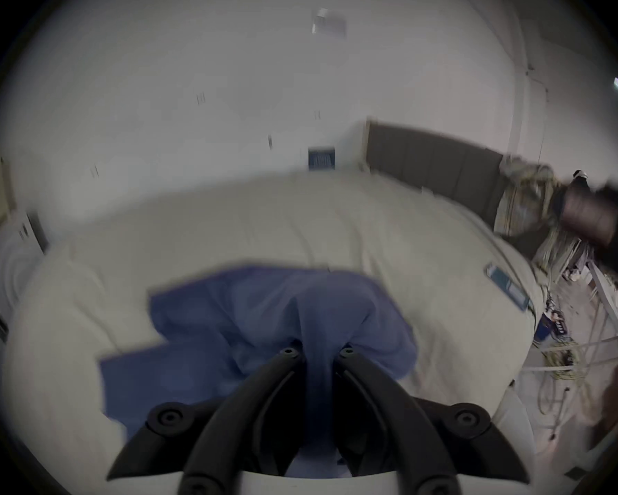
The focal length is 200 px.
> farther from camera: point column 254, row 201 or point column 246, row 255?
point column 254, row 201
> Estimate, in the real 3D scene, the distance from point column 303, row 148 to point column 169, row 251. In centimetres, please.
89.4 centimeters
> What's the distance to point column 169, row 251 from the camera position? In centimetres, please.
39.8 centimeters
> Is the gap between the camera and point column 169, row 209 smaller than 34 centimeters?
no
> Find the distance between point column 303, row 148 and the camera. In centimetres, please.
102.1 centimeters
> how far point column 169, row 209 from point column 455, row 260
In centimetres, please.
91.2 centimeters
